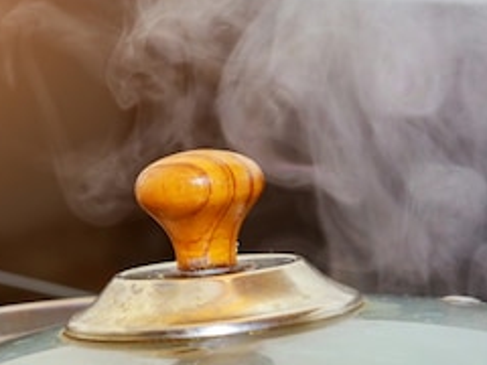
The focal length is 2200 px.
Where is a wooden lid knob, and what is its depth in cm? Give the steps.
Location: (201, 203)
Edge pixels: (193, 151), (210, 270)
Apparent span = sqrt((210 - 193)**2 + (270 - 151)**2) = 120 px
True span ~ 3.2 cm
Depth = focal length * true span / apparent span = 2200 * 3.2 / 120 = 58.7 cm
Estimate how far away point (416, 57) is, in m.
0.716
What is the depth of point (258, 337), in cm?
58.5
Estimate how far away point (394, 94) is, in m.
0.723
